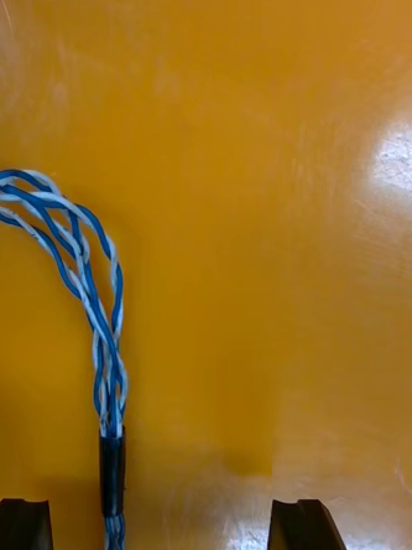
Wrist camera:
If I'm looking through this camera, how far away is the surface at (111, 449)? 4.0 in
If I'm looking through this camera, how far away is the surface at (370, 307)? 4.3 in
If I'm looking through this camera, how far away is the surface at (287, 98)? 3.7 in
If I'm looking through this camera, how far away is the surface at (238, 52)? 3.6 in
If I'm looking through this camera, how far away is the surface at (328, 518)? 3.8 in
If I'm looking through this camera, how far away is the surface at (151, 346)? 4.1 in
